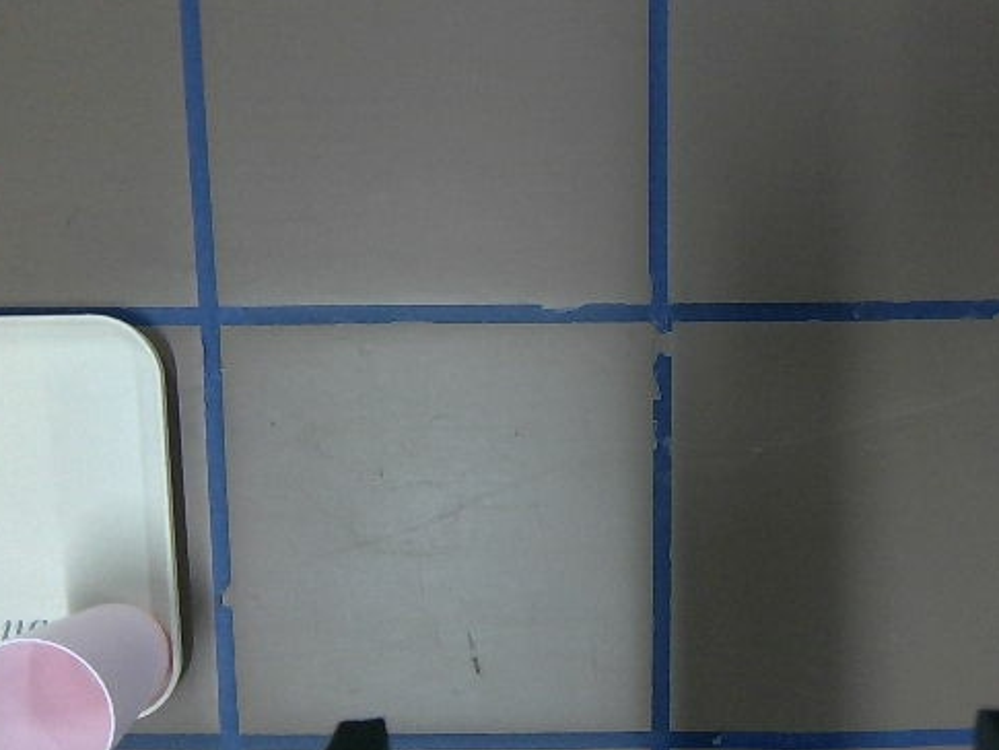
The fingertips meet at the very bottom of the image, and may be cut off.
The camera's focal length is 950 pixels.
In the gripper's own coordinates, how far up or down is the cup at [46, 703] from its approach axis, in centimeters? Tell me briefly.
The gripper should go 13.3 cm down.
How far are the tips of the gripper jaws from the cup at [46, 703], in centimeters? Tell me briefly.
44.1 cm.
